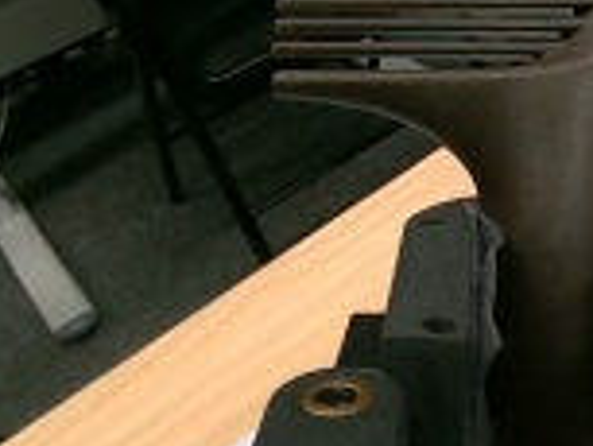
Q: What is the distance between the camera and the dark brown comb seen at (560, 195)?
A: About 0.09 m.
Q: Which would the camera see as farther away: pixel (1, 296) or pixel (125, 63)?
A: Pixel (125, 63) is more distant.
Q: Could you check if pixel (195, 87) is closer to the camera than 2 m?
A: yep
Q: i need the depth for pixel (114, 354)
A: 1.40 m.
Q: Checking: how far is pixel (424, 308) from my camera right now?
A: It's about 0.08 m away.
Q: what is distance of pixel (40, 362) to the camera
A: I'd estimate 1.44 m.
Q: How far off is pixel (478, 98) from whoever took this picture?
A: Around 0.09 m.
